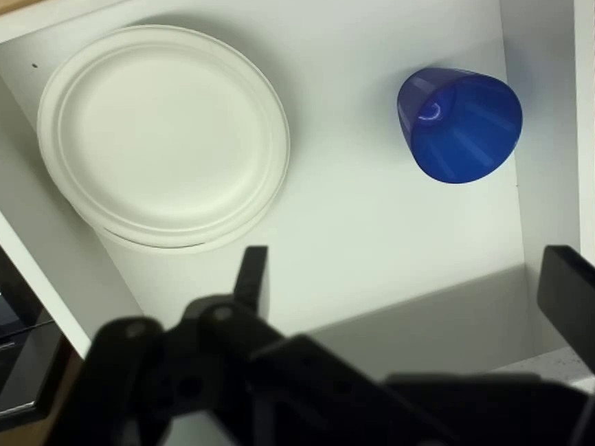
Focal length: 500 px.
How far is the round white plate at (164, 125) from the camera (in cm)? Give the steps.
Actual size ≈ 18.0 cm
Opposite edges: (38, 112), (287, 162)
Size in pixels = √((287 − 38)² + (162 − 112)²) = 254 px
Depth = focal length × actual size ÷ size in pixels = 500 × 18.0 ÷ 254 = 35.4 cm
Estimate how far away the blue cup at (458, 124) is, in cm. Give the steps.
Actual size ≈ 7.5 cm
Opposite edges: (453, 183), (463, 70)
Size in pixels = √((463 − 453)² + (183 − 70)²) = 113 px
Depth = focal length × actual size ÷ size in pixels = 500 × 7.5 ÷ 113 = 33.2 cm
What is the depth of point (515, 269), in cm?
50.5
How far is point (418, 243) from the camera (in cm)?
47.6
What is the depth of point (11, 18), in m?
0.25
